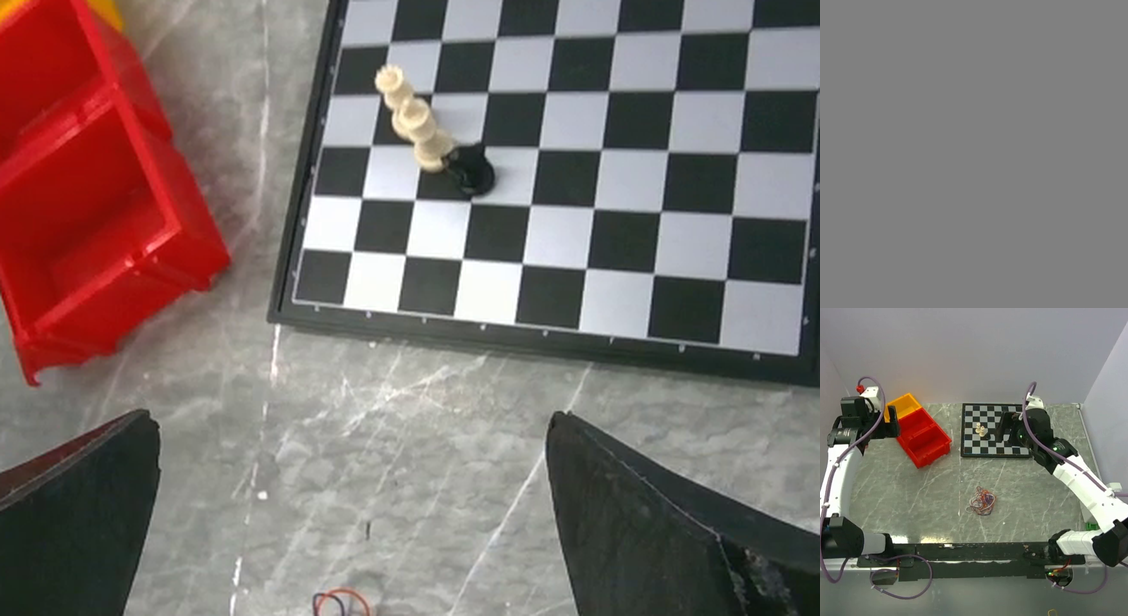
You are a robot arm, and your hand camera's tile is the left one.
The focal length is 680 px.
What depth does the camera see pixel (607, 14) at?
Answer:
I'd estimate 41.6 centimeters.
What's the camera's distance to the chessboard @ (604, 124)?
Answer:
About 40.1 centimeters from the camera.
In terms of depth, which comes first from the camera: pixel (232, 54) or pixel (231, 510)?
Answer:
That's pixel (231, 510).
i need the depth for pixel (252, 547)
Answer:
About 42.4 centimeters from the camera.
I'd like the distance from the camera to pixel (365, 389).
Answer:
Approximately 42.7 centimeters.
